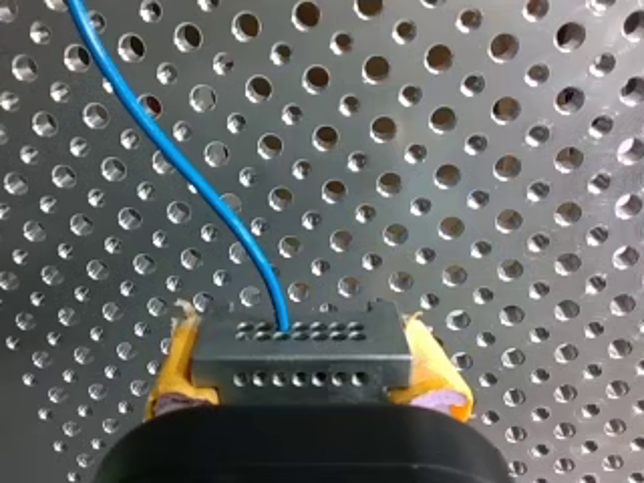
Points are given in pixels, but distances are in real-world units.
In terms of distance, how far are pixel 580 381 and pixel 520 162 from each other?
0.099 meters

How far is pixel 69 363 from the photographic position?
0.869 ft

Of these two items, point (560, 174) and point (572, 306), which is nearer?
point (560, 174)

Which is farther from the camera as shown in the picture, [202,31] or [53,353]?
[53,353]

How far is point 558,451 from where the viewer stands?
26.9cm

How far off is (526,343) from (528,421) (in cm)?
4.0

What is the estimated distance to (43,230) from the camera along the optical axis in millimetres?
241

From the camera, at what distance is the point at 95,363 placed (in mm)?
264

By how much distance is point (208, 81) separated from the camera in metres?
0.209

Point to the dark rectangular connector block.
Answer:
(300, 353)

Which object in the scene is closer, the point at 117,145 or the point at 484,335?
the point at 117,145

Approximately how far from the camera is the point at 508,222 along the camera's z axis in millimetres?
227

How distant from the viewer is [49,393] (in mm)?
273

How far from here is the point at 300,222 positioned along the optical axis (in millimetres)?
229

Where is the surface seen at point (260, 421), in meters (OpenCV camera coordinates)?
(-0.008, 0.025, 0.081)

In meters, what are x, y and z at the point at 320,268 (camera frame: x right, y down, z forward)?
(0.000, 0.011, 0.240)

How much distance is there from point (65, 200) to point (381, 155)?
0.122m

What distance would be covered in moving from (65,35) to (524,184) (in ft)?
0.546
